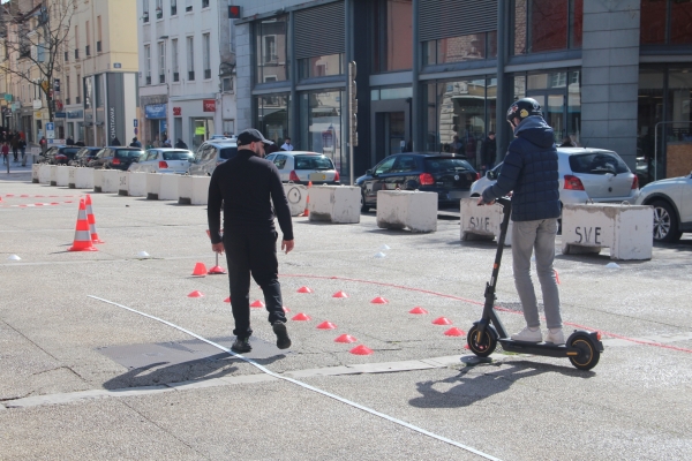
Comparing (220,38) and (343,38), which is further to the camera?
(220,38)

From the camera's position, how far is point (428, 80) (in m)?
31.2

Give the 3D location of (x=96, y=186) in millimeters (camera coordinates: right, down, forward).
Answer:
(-8689, -1545, 32250)

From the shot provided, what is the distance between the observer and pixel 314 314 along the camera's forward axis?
9.17 meters

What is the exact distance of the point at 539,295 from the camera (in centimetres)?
1065

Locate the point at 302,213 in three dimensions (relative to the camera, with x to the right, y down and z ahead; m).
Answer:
(-0.99, -0.38, 21.20)

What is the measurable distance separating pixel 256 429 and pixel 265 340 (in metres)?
2.45

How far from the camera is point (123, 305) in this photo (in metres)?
9.49

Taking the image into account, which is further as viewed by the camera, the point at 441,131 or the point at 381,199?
the point at 441,131

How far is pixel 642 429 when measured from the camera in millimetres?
5551

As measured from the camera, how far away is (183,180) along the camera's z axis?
25.4m

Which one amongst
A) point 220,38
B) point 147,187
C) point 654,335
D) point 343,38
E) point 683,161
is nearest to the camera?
point 654,335

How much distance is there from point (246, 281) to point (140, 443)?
2292 mm

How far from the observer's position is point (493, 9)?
2797 cm

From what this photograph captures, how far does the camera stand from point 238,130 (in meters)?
44.3

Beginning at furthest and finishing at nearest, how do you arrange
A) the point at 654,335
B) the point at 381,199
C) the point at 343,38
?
the point at 343,38 > the point at 381,199 > the point at 654,335

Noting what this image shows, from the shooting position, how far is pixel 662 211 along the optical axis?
15.9 m

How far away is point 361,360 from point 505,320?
7.04 feet

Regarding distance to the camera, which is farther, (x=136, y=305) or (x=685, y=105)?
(x=685, y=105)

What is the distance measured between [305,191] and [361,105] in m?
14.8

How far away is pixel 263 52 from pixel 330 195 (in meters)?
23.1

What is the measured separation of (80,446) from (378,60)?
101 ft

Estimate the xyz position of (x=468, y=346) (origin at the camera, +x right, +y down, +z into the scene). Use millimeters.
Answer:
(972, 917, 7336)
